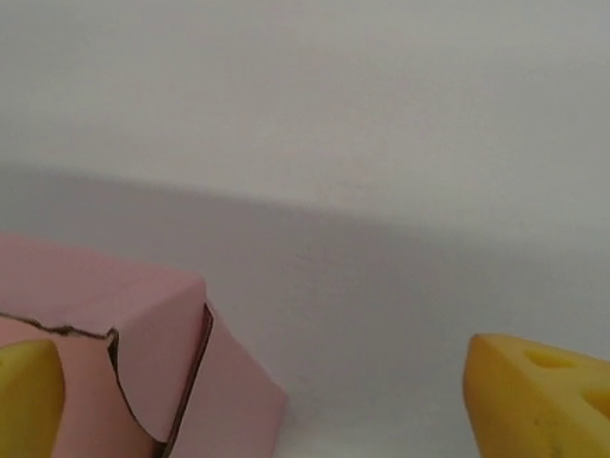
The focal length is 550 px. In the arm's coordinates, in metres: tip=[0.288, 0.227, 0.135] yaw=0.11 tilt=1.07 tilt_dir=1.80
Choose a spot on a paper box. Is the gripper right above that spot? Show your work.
Paper box: pixel (174, 413)
Going straight down, the gripper lands at: (331, 448)
Error right in the picture ≈ -0.024 m
Error up in the picture ≈ -0.003 m
Picture right, in the arm's axes = (cos(yaw), sin(yaw)) = (cos(0.11), sin(0.11)) = (0.994, 0.110)
Picture up, in the arm's axes = (-sin(yaw), cos(yaw)) = (-0.110, 0.994)
Move = error right × picture right + error up × picture up = -0.024 × (0.994, 0.110) + (-0.003) × (-0.110, 0.994) = (-0.024, -0.006) m
Target = tip + move = (0.288, 0.227) + (-0.024, -0.006) = (0.264, 0.221) m
Length of the move = √((-0.024)² + (-0.006)²) = 0.025 m
Lined up (within 0.02 m)? 0.025 ≥ 0.02, so no
